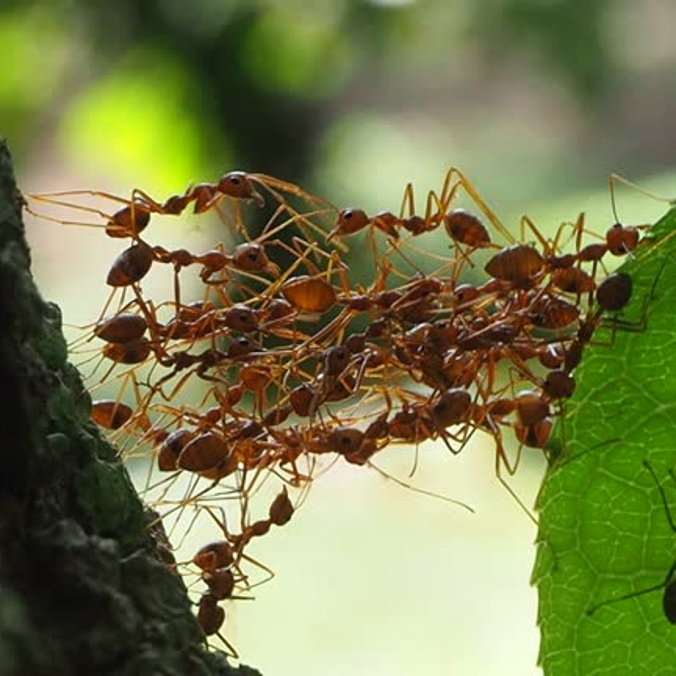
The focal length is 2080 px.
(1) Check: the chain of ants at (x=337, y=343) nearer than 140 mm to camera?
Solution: yep
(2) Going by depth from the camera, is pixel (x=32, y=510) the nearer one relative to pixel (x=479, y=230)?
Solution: yep
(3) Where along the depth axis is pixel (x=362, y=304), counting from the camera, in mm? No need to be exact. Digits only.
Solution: 104
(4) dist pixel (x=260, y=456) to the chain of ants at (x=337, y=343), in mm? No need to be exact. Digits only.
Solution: 7
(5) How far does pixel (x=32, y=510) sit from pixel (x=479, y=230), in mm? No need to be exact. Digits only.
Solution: 41
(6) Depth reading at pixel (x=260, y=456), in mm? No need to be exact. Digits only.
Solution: 108
